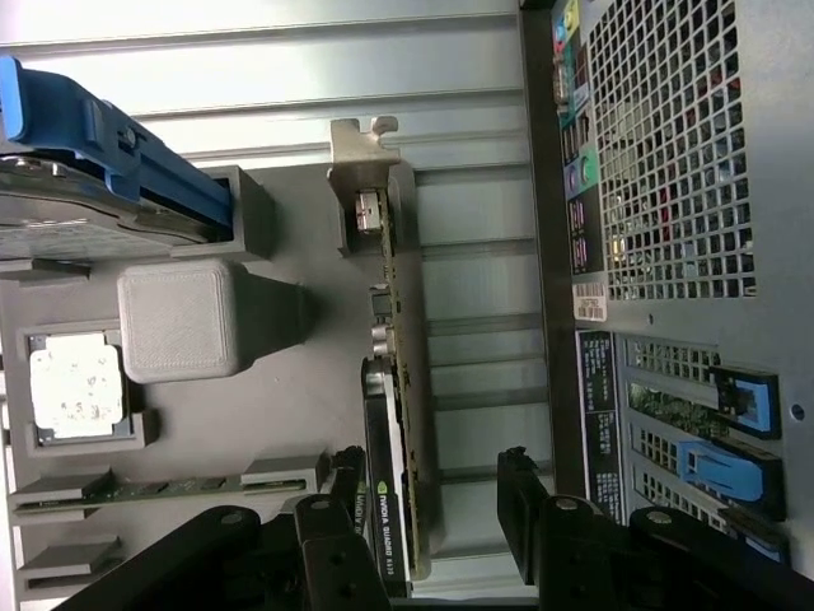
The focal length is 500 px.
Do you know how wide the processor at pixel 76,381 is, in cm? 4
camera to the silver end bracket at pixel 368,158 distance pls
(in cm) 14
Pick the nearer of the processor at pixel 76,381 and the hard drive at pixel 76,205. hard drive
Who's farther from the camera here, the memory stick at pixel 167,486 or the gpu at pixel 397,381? memory stick
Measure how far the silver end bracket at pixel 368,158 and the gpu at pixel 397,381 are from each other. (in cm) 8
